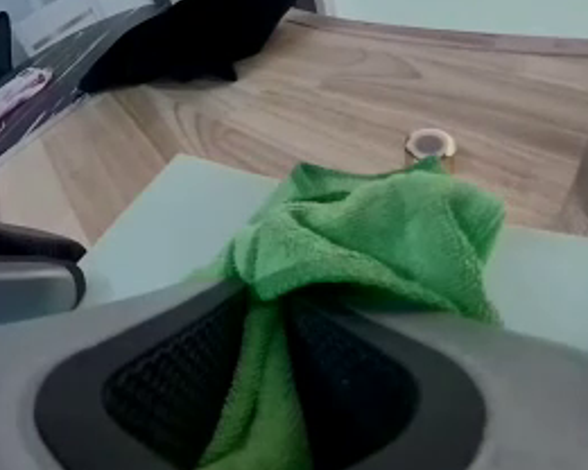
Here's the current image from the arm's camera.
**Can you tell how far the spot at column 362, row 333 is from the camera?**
~82 mm

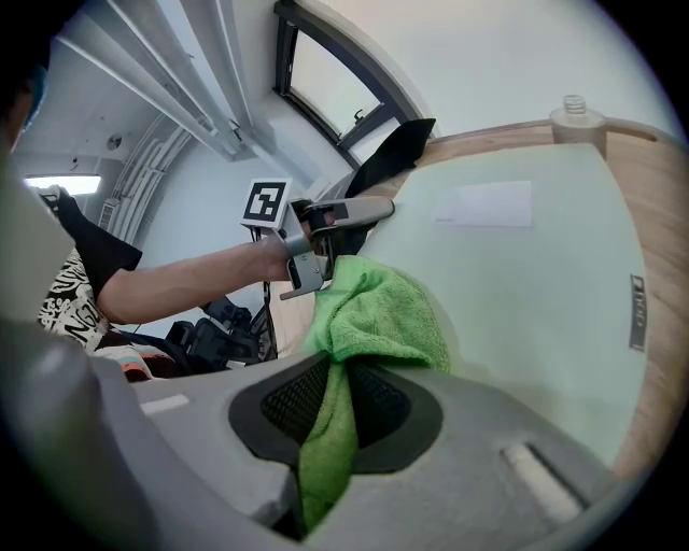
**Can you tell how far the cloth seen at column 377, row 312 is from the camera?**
~107 mm

